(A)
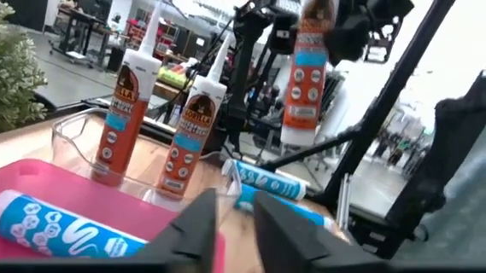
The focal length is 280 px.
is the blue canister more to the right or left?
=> left
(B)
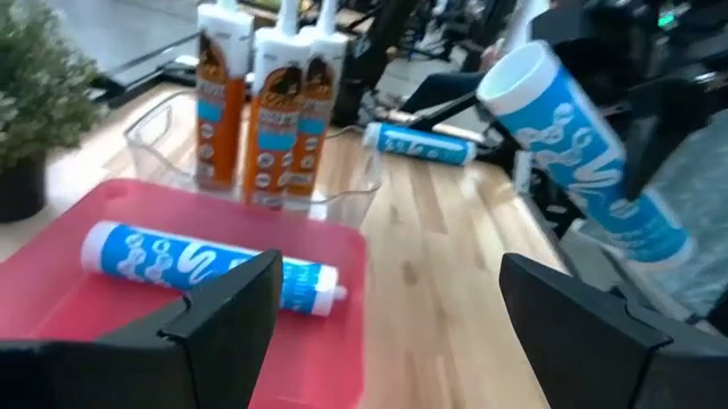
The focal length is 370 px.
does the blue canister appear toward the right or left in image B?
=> right
